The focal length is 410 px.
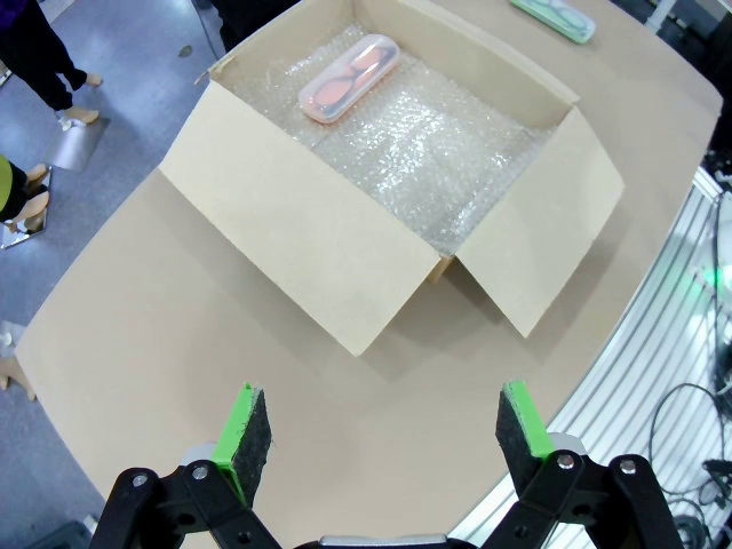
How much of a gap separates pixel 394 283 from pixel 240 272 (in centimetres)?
20.1

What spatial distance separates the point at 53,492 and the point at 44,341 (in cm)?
154.0

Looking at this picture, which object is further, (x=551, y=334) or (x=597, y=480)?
(x=551, y=334)

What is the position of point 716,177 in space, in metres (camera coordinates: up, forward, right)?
(0.241, 0.695, 0.821)

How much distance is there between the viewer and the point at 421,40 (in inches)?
19.57

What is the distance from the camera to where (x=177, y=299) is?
1.558ft

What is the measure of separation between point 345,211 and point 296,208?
0.052 meters

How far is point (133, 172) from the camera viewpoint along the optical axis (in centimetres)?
164.2

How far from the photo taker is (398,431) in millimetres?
432

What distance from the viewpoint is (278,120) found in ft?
1.695

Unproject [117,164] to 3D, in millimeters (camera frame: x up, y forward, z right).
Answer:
(551, 1662, -1173)

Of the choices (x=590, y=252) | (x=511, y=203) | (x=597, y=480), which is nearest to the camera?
(x=597, y=480)

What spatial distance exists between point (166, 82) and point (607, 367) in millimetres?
2157

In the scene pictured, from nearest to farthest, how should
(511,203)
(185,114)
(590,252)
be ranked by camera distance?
(511,203) → (590,252) → (185,114)

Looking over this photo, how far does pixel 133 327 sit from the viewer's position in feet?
1.537

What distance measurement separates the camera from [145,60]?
1829mm

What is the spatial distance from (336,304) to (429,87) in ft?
1.095

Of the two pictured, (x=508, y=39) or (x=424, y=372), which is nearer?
(x=424, y=372)

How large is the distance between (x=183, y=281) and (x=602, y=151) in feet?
1.743

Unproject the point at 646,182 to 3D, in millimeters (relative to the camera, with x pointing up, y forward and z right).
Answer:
(143, 493, 408)

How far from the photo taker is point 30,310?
1.530 m

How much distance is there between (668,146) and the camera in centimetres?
50.7

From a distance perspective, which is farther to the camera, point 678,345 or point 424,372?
point 678,345
